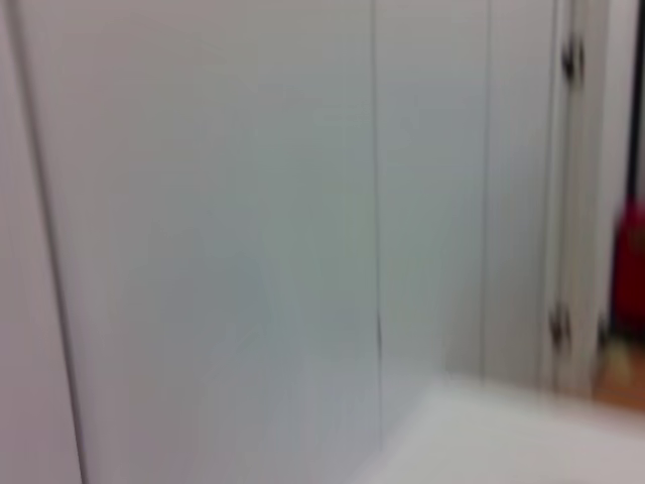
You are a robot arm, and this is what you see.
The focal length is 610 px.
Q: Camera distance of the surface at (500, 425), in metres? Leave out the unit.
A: 0.783
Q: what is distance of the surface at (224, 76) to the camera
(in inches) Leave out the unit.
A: 16.7
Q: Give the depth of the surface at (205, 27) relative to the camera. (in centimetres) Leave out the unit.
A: 40.5
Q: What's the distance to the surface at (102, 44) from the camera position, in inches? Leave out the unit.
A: 13.4
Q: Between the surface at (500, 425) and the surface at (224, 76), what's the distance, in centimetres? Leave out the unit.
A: 57.9
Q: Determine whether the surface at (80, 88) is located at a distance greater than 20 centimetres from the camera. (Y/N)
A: Y
